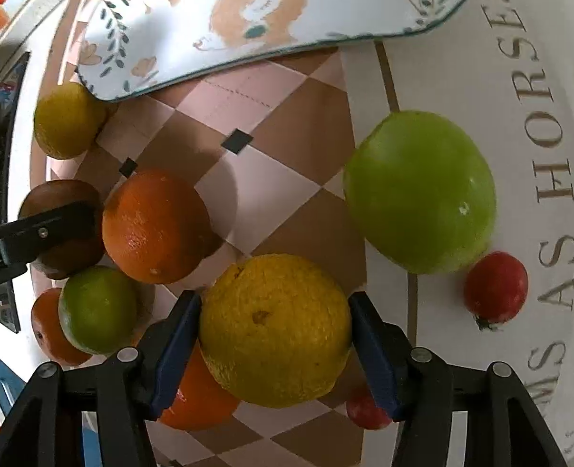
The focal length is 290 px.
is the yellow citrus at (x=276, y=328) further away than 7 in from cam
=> No
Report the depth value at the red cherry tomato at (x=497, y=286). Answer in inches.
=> 3.9 in.
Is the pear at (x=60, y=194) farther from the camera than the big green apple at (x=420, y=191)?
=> Yes
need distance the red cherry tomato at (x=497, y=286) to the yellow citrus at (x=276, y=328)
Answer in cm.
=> About 9.3 cm.
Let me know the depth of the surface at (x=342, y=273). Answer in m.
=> 0.140 m, roughly.
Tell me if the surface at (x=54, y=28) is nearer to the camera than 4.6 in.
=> No
